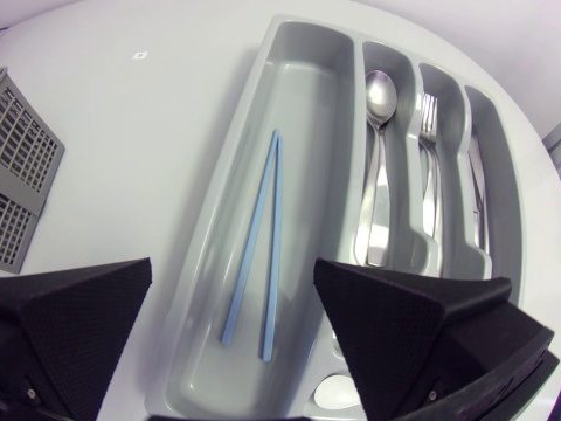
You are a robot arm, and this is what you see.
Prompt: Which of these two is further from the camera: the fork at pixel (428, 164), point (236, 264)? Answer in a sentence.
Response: Between the fork at pixel (428, 164) and point (236, 264), the more distant from the lens is the fork at pixel (428, 164).

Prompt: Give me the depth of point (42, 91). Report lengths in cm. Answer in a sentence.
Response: The camera sees point (42, 91) at a depth of 22.7 centimetres.

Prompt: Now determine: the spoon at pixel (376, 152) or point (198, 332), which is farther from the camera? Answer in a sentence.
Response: Between the spoon at pixel (376, 152) and point (198, 332), the greater distance from the camera belongs to the spoon at pixel (376, 152).

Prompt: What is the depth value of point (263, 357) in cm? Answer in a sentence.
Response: The camera sees point (263, 357) at a depth of 16.1 centimetres.

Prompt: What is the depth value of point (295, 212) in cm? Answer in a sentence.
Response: The z-distance from the camera to point (295, 212) is 20.4 centimetres.

